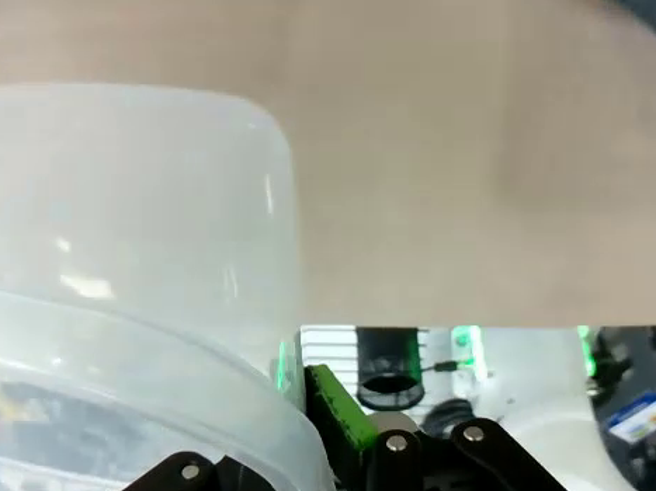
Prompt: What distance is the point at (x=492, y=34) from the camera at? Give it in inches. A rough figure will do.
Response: 10 in.

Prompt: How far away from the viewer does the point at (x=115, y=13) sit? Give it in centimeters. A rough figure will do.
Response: 25 cm.

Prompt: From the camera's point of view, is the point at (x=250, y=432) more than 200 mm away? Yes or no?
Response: No.

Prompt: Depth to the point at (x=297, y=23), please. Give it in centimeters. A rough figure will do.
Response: 25 cm.

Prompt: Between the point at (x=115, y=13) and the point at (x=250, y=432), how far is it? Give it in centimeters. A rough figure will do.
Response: 25 cm.

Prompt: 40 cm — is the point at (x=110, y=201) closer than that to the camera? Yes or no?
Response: Yes.

